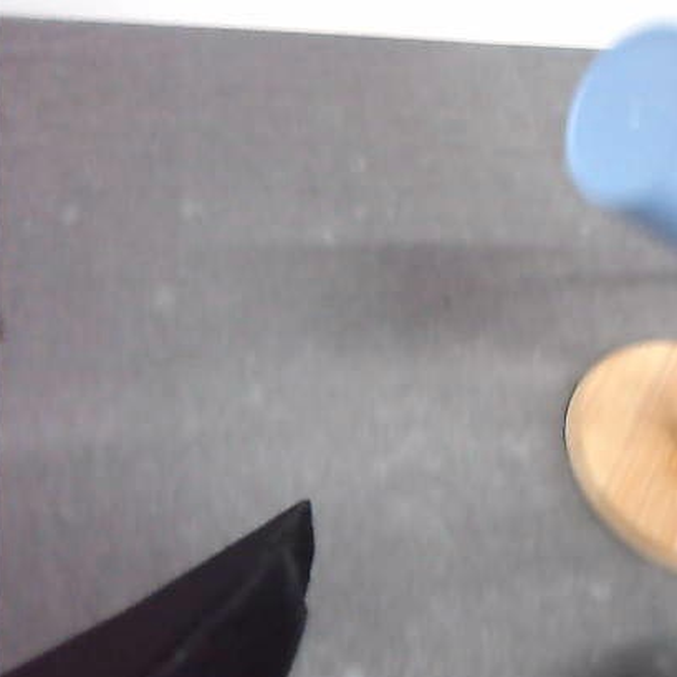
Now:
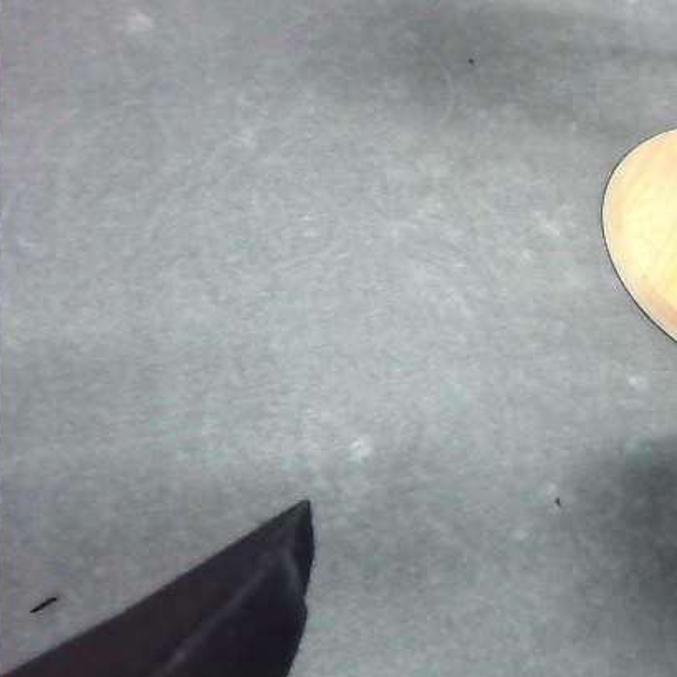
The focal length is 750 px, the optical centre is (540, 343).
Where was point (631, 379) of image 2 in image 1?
[594, 591]
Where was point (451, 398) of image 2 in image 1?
[432, 624]
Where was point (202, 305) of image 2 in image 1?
hidden
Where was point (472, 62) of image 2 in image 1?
[448, 302]
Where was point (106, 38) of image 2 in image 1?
[138, 315]
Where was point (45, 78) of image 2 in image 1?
[85, 357]
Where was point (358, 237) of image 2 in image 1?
[350, 476]
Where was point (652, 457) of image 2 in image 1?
[616, 667]
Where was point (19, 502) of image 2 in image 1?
out of view
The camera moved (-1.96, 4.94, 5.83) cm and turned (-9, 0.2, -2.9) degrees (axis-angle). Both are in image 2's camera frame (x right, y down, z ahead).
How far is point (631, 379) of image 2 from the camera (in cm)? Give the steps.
In image 1: (594, 591)
Lens distortion: small
Without the rotation = (594, 591) rotated by (9, -0.2, 2.9) degrees = (580, 468)
Shift in y = 468 - 379 = 89 px
Pixels from centre = 468 - 343 = 125 px
Depth = (focal length × move down - pixels from centre × move ahead) / shift = (750 × 4.94 - 125 × 5.83) / 89 = (3705 - 728.75) / 89 = 2976.25 / 89 = 33.4 cm
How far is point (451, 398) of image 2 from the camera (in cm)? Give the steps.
In image 1: (432, 624)
Lens distortion: small
Without the rotation = (432, 624) rotated by (9, -0.2, 2.9) degrees = (424, 491)
Shift in y = 491 - 398 = 93 px
Pixels from centre = 491 - 343 = 148 px
Depth = (focal length × move down - pixels from centre × move ahead) / shift = (750 × 4.94 - 148 × 5.83) / 93 = (3705 - 862.84) / 93 = 2842.16 / 93 = 30.6 cm
